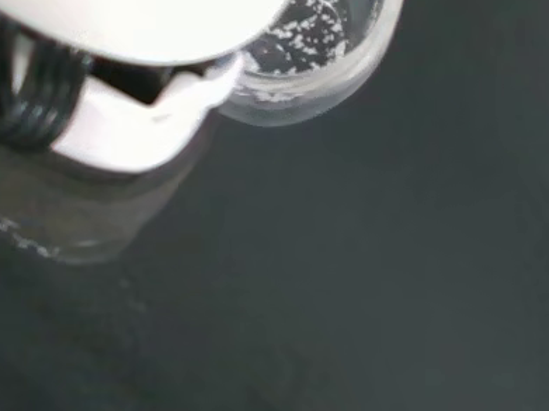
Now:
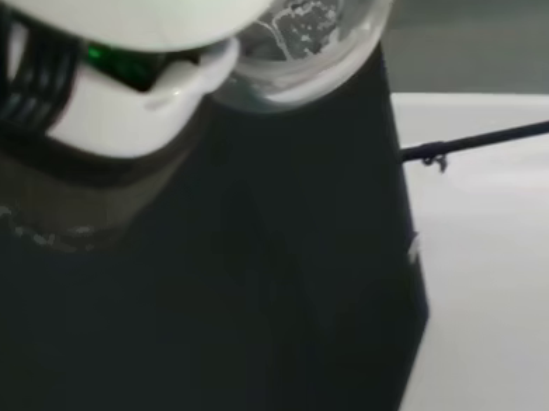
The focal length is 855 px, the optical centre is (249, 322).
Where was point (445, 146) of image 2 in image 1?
out of view
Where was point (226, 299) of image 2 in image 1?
[475, 236]
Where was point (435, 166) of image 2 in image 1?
out of view
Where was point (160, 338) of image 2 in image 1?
[416, 294]
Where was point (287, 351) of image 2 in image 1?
out of view
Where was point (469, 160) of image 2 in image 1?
out of view
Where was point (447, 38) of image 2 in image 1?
out of view
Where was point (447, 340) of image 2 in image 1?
out of view
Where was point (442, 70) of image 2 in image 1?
out of view
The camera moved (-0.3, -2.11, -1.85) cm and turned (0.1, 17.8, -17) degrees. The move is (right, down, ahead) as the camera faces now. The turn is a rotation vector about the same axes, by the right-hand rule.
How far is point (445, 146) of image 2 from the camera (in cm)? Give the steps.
Match in image 1: out of view, so can't triangulate
Depth by eye ≈ 128.8 cm
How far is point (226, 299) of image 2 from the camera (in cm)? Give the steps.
Match in image 1: (475, 236)
Lens distortion: small
Without the rotation = (475, 236) rotated by (-0.1, -17.8, 17) degrees = (222, 269)
Disparity in y = 269 − 299 = -30 px
Pixels from centre = 269 − 322 = -53 px
Depth = (focal length × move down − pixels from centre × move ahead) ÷ disparity = (855 × (-2.11) − (-53) × (-1.85)) ÷ (-30) = (-1804.05 − 98.05) ÷ (-30) = -1902.1 ÷ (-30) = 63.4 cm
